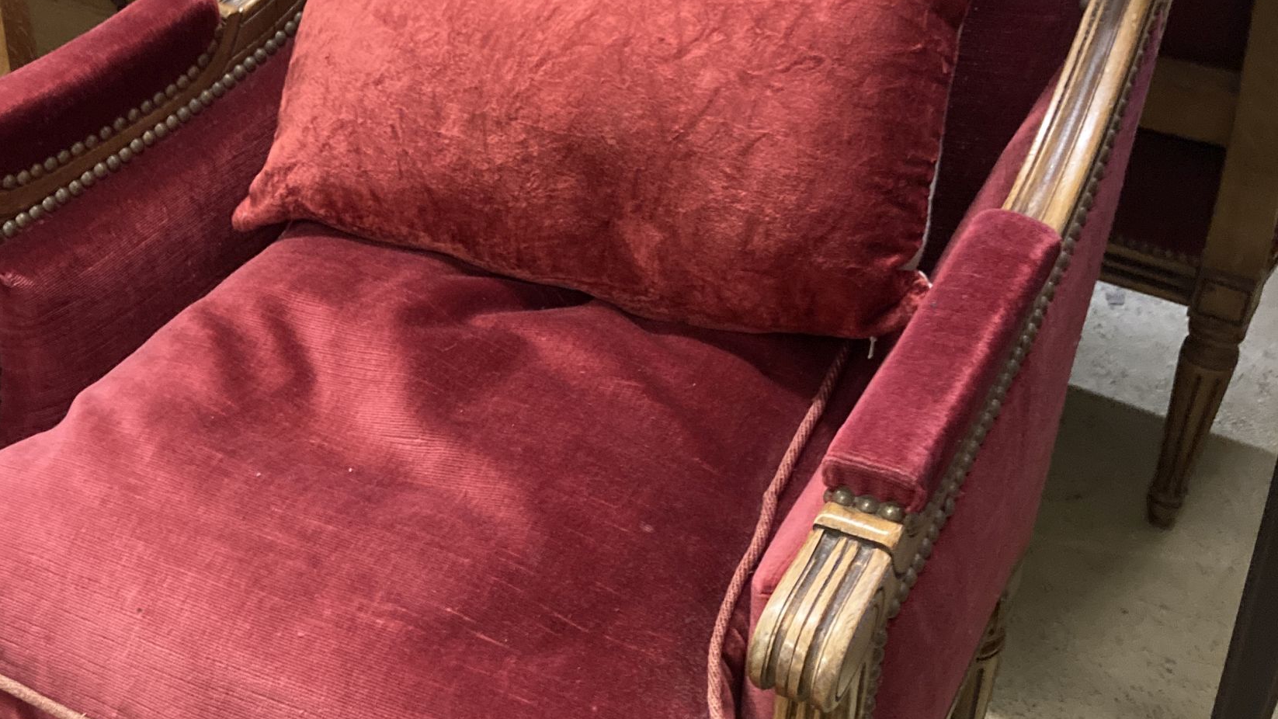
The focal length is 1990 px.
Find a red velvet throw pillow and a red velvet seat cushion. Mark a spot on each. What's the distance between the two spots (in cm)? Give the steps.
Red velvet throw pillow: at (633, 91), depth ≈ 125.6 cm
Red velvet seat cushion: at (369, 636), depth ≈ 111.0 cm
Gap in the image plane ≈ 36.4 cm
Depth gap = 125.6 - 111.0 = 14.6 cm
Straight-line distance = √(gap in the image plane² + depth gap²) = √(36.4² + 14.6²) = 39.2 cm
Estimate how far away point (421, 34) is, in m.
1.33
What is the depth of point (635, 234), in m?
1.28
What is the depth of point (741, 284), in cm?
126.6
